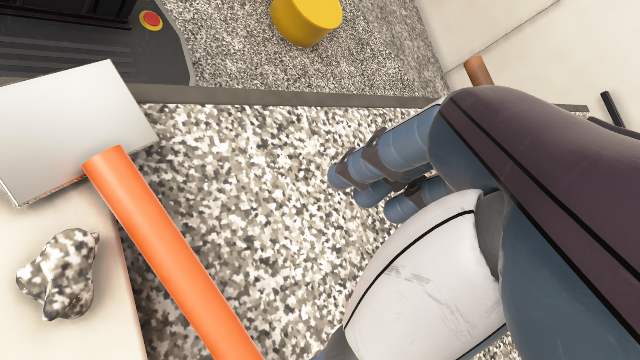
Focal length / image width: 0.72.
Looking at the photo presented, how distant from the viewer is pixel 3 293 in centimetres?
18.3

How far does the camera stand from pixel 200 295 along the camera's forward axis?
21.8cm

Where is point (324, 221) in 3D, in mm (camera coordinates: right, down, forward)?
(3, 29, 327)

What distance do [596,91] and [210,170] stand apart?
1.818 metres

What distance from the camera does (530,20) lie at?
1855mm

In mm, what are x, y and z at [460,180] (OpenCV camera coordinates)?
(28, 0, 93)

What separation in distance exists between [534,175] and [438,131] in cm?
3.7

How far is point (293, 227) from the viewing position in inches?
12.13

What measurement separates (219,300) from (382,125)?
0.238 meters

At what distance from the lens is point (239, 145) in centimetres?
30.5

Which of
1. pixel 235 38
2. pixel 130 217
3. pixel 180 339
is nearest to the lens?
pixel 130 217

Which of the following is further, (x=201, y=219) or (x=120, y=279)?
(x=201, y=219)

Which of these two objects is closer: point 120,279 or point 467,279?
point 467,279

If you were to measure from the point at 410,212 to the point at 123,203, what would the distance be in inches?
5.00

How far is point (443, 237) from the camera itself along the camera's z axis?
76 mm

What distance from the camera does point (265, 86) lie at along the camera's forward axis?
143.0 cm

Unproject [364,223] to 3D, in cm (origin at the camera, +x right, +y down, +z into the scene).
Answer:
(3.4, 3.3, 35.1)

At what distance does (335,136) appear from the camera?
14.41 inches

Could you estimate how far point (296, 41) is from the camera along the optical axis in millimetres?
1568

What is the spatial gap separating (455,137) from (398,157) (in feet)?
0.139

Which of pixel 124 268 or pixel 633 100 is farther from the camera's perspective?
pixel 633 100

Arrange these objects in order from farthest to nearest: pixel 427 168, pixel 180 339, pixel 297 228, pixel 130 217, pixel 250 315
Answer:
pixel 297 228, pixel 250 315, pixel 180 339, pixel 130 217, pixel 427 168

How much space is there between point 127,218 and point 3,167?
0.052 m
